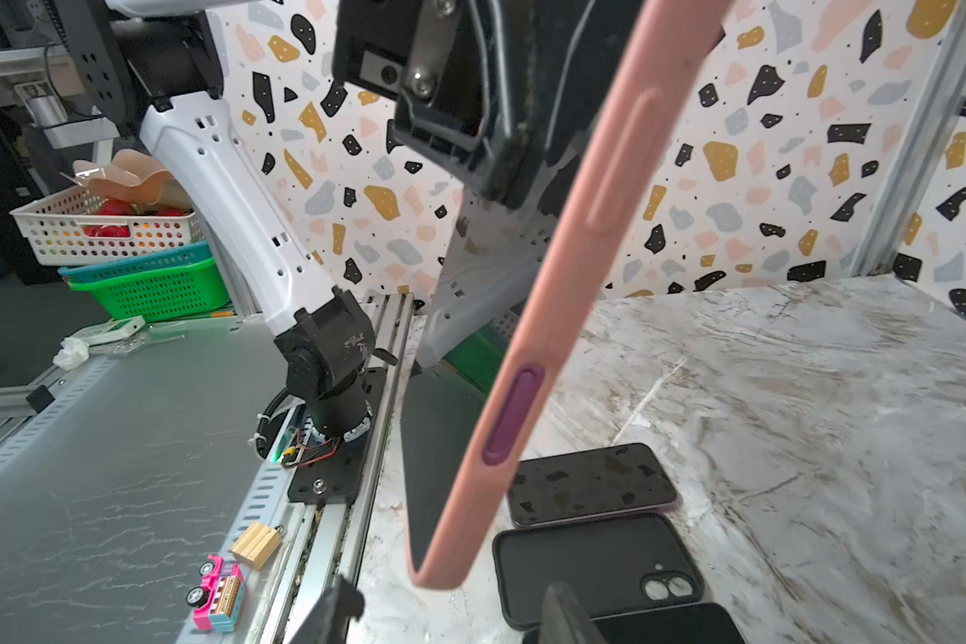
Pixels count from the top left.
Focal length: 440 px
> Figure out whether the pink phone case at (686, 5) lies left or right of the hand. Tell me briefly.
That's right.
